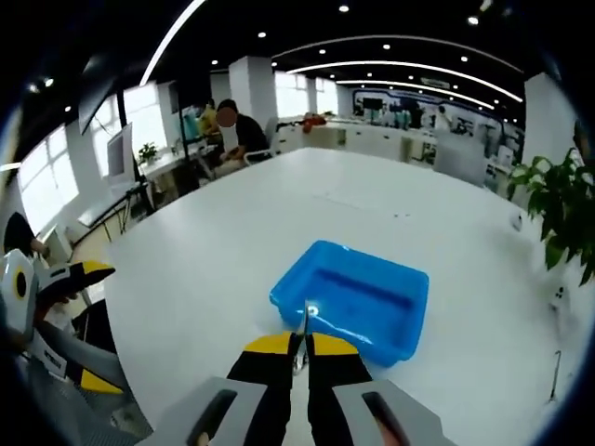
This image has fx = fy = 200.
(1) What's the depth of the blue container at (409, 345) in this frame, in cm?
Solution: 14.9 centimeters
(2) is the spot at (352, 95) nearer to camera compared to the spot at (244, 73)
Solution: no
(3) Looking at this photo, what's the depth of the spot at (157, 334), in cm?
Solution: 21.1 centimeters
